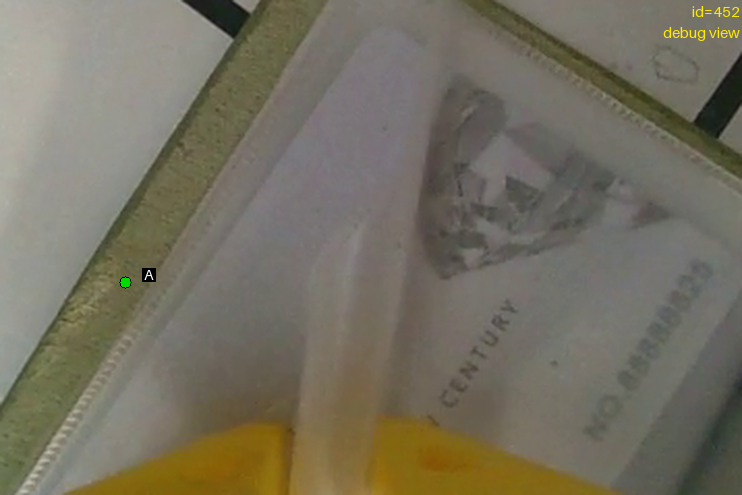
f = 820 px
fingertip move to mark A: 2.5 cm to the left, 1.3 cm up, 1.7 cm forward
